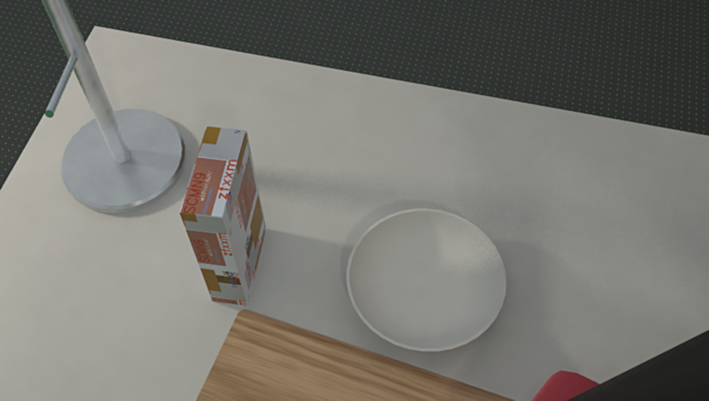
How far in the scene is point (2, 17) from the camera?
7.093ft

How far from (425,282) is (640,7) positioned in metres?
1.649

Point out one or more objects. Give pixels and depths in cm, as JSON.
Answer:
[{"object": "box", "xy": [225, 215], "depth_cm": 66.5}]

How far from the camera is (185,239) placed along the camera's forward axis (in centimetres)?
84.8

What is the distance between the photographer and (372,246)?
81.5cm

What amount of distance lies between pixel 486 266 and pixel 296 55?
1383 millimetres

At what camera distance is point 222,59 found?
98.6 centimetres

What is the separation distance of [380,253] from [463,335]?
0.404ft

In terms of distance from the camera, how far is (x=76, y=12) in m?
2.170

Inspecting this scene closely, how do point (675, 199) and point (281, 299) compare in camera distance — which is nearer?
point (281, 299)

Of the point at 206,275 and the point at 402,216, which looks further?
the point at 402,216

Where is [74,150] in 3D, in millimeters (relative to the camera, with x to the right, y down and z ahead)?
(-317, -56, 894)

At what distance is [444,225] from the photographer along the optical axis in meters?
0.825

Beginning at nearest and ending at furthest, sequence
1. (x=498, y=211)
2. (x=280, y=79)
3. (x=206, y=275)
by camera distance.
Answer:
1. (x=206, y=275)
2. (x=498, y=211)
3. (x=280, y=79)

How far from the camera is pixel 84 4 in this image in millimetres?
2186

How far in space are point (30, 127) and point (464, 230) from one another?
1.479 meters

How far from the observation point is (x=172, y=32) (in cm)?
212.8

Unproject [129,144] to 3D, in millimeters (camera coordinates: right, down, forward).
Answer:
(-257, -64, 899)
